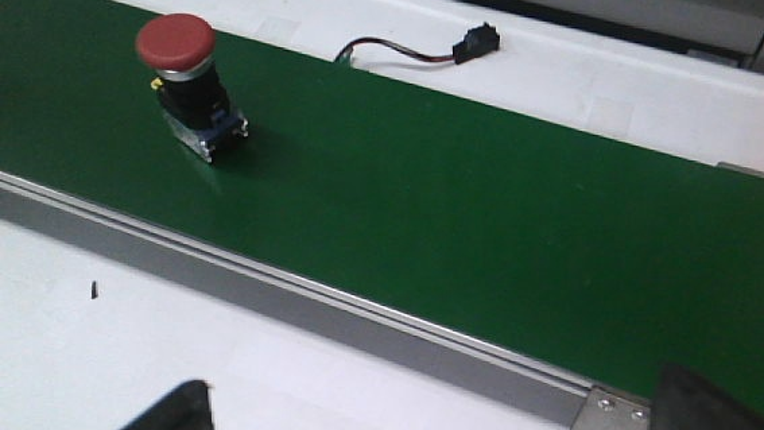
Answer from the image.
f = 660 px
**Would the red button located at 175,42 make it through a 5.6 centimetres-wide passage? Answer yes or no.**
Yes.

